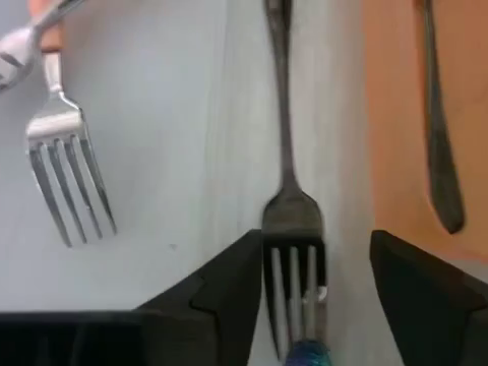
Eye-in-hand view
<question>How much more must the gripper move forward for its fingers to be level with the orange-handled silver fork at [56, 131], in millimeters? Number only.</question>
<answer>49</answer>
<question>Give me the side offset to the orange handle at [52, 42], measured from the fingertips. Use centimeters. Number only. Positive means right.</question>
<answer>-12.4</answer>
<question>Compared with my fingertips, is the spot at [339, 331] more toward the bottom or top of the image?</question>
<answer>bottom</answer>
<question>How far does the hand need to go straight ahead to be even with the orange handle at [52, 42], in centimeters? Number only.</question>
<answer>7.4</answer>
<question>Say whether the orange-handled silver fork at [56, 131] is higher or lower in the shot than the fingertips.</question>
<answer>higher</answer>
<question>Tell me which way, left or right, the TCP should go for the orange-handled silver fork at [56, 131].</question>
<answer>left</answer>
